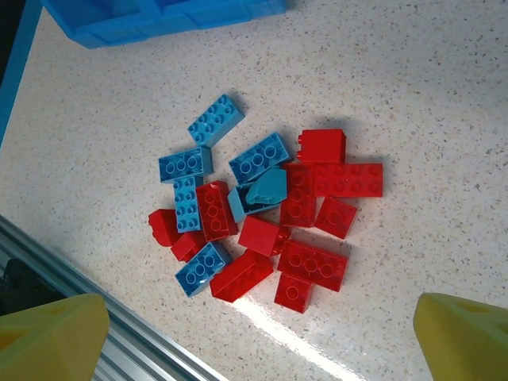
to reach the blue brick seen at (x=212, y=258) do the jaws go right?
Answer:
Nope
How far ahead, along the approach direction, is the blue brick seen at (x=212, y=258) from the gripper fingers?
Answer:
218 mm
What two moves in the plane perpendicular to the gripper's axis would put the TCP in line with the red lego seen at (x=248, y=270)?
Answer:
Left 9 mm and down 137 mm
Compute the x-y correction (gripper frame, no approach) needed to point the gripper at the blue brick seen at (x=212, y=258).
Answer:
Left 51 mm and down 152 mm
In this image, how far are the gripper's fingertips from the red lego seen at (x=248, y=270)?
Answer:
228 mm
